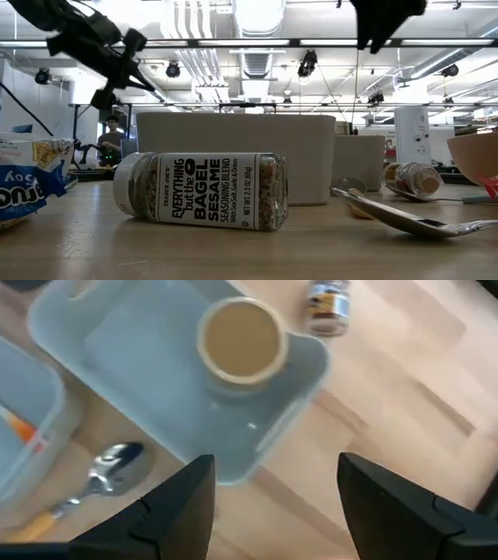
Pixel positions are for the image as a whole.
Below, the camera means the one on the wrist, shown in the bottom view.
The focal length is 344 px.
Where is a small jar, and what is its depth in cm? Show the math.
Pixel: (327, 302)
Endpoints: (307, 301), (350, 304)
Size in pixels = sqrt((350 - 307)^2 + (304 - 301)^2) = 43 px
Real size ≈ 4.0 cm
Depth = focal length * real size / size in pixels = 344 * 4.0 / 43 = 32.0 cm
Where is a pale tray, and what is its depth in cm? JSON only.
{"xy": [117, 332], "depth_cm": 32.0}
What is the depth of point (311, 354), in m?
0.285
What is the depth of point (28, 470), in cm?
25.0
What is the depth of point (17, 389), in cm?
30.3
